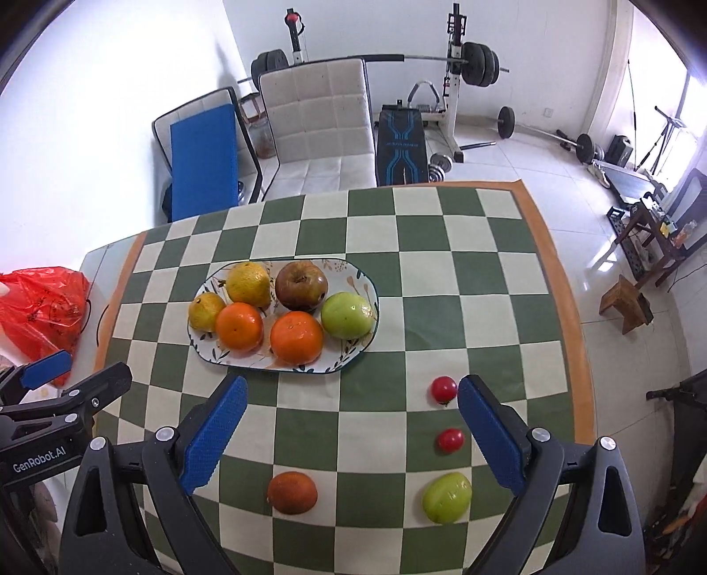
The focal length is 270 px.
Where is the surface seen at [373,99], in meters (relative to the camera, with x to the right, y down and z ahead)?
(0.174, -1.526, 1.655)

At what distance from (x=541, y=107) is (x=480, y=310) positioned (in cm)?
249.0

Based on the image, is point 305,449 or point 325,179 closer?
point 305,449

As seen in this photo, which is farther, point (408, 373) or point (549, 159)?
point (549, 159)

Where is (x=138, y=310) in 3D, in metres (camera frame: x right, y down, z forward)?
(-0.409, 0.019, 0.410)

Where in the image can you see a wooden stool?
(625, 300)

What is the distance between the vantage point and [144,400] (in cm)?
32.9

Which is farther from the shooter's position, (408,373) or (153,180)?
(153,180)

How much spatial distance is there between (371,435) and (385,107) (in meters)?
2.003

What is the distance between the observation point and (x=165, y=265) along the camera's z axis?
1.470 feet

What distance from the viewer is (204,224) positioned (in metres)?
0.479

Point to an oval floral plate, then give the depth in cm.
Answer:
(359, 349), 30.8 cm

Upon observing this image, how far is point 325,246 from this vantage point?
0.415m

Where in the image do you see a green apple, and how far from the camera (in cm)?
(347,315), 29.7 cm

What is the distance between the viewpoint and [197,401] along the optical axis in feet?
1.066

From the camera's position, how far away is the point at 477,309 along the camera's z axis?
341 mm

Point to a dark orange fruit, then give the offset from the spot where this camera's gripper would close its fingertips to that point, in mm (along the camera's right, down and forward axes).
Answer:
[292,492], offset (-60, 160, 95)

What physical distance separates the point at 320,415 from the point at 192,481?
26.0cm

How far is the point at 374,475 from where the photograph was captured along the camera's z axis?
26.6cm

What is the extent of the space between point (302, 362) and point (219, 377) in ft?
0.454

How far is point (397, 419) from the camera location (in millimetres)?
293
